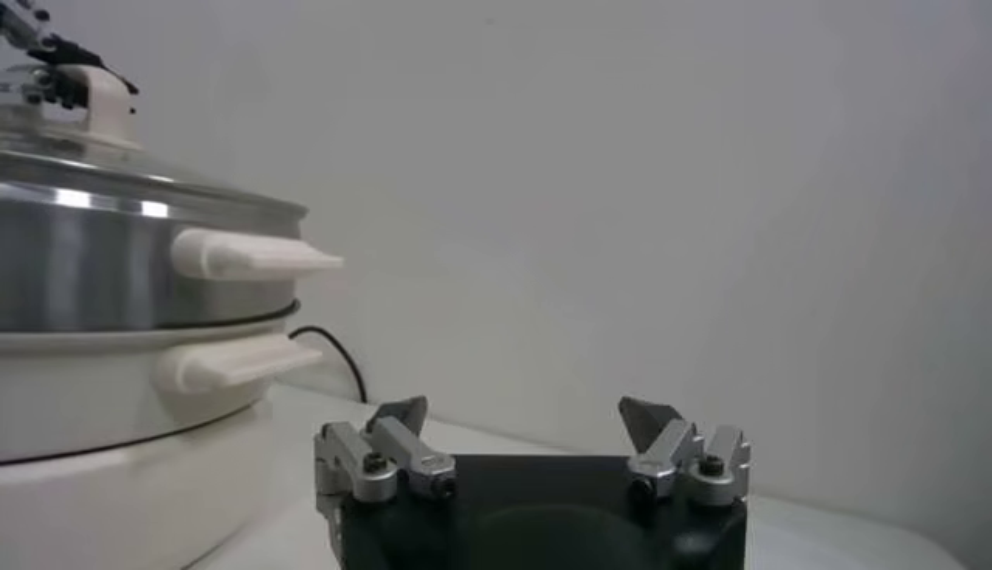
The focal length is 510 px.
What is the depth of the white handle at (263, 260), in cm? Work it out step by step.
True size ≈ 8.0 cm
Edge pixels: (172, 250), (329, 268)
Size in the image = √((329 − 172)² + (268 − 250)²) = 158 px
Depth = focal length × true size ÷ size in the image = 510 × 8.0 ÷ 158 = 25.8 cm
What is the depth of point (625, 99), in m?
0.53
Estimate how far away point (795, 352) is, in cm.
49.0
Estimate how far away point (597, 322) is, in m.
0.54
